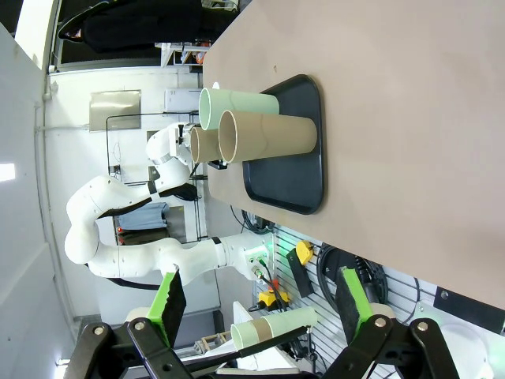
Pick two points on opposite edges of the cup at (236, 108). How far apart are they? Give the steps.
Actual size ≈ 17.3 cm
Edges: (199, 108), (278, 108)
Size in the image = 278 - 199 = 79 px
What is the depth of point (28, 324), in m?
2.220
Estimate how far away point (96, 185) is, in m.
0.806
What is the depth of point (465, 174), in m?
0.255
